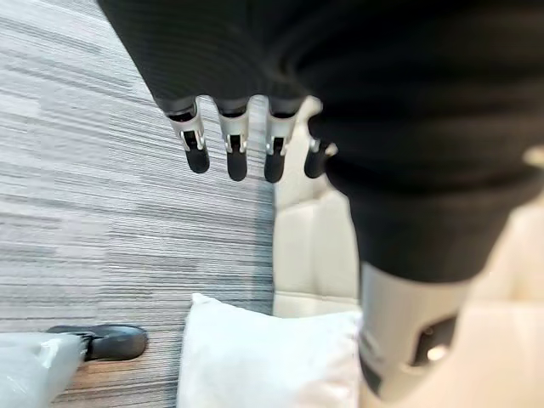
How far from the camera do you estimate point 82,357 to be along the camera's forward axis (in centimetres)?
46.6

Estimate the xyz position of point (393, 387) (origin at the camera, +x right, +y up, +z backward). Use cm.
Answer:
(3.2, -4.6, -7.4)

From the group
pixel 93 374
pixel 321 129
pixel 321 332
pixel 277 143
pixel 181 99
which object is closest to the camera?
pixel 321 129

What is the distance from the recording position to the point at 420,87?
0.047m

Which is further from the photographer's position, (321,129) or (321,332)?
(321,332)

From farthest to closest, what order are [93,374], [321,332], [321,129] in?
[93,374]
[321,332]
[321,129]

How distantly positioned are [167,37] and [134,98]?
0.674 metres

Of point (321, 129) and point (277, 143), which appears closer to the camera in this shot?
point (321, 129)

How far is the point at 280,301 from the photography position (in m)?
0.632

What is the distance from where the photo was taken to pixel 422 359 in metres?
0.067

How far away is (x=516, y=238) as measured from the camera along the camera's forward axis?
0.446 meters

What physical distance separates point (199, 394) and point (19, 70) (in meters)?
0.734

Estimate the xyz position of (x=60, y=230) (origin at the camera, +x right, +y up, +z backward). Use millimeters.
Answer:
(-420, -19, -521)

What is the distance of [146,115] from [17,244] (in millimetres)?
363

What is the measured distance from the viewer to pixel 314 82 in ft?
0.196

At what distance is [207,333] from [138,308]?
162 mm

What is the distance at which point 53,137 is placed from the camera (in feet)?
1.782

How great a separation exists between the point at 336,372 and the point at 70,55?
0.799 metres

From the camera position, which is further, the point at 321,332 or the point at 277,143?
the point at 321,332

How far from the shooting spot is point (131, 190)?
1.917 feet

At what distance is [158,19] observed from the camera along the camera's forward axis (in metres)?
0.061

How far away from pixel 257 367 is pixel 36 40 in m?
0.791

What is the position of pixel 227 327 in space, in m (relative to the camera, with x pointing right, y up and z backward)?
(-0.087, -0.188, -0.470)
